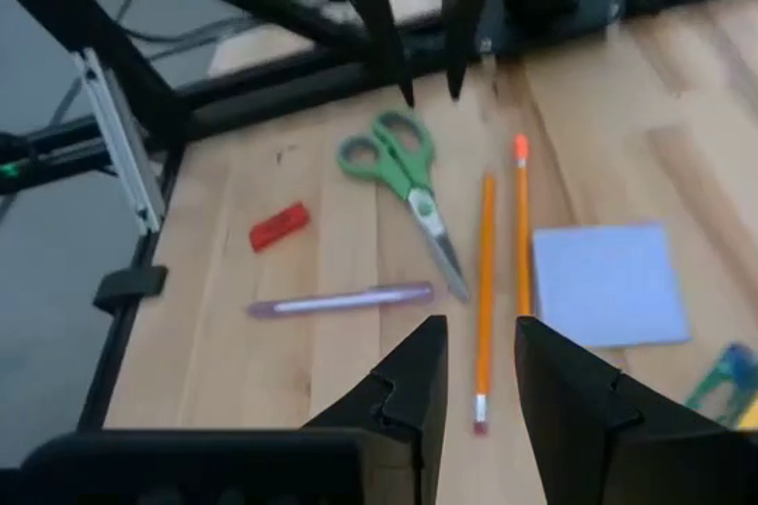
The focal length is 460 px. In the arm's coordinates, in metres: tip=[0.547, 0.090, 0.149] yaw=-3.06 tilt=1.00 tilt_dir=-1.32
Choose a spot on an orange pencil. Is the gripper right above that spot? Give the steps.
Orange pencil: at (489, 216)
Where the gripper would land: (539, 464)
Offset right in the image: about -0.015 m
Offset up in the image: about 0.160 m
Image right, in the arm's axes = (cos(yaw), sin(yaw)) = (cos(-3.06), sin(-3.06)) = (-0.997, -0.082)
Image up, in the arm's axes = (-sin(yaw), cos(yaw)) = (0.082, -0.997)
Move = offset right * image right + offset up * image up = -0.015 * (-0.997, -0.082) + 0.160 * (0.082, -0.997) = (0.028, -0.158) m
New position = tip + move = (0.547, 0.090) + (0.028, -0.158) = (0.575, -0.068) m
Distance to move = sqrt(0.028^2 + (-0.158)^2) = 0.160 m
Lined up (within 0.02 m)? 0.160 >= 0.02, so no
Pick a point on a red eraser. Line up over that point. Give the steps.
Red eraser: at (292, 218)
Where the gripper would land: (539, 464)
Offset right in the image: about -0.169 m
Offset up in the image: about 0.185 m
Image right, in the arm's axes = (cos(yaw), sin(yaw)) = (cos(-3.06), sin(-3.06)) = (-0.997, -0.082)
Image up, in the arm's axes = (-sin(yaw), cos(yaw)) = (0.082, -0.997)
Move = offset right * image right + offset up * image up = -0.169 * (-0.997, -0.082) + 0.185 * (0.082, -0.997) = (0.184, -0.171) m
New position = tip + move = (0.547, 0.090) + (0.184, -0.171) = (0.731, -0.081) m
Distance to move = sqrt(0.184^2 + (-0.171)^2) = 0.251 m
Lined up before the move (within 0.02 m)? 0.251 >= 0.02, so no
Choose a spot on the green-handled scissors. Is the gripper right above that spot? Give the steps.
Green-handled scissors: at (397, 169)
Where the gripper would land: (539, 464)
Offset right in the image: about -0.083 m
Offset up in the image: about 0.216 m
Image right, in the arm's axes = (cos(yaw), sin(yaw)) = (cos(-3.06), sin(-3.06)) = (-0.997, -0.082)
Image up, in the arm's axes = (-sin(yaw), cos(yaw)) = (0.082, -0.997)
Move = offset right * image right + offset up * image up = -0.083 * (-0.997, -0.082) + 0.216 * (0.082, -0.997) = (0.100, -0.209) m
New position = tip + move = (0.547, 0.090) + (0.100, -0.209) = (0.647, -0.119) m
Distance to move = sqrt(0.100^2 + (-0.209)^2) = 0.232 m
Lined up (within 0.02 m)? 0.232 >= 0.02, so no
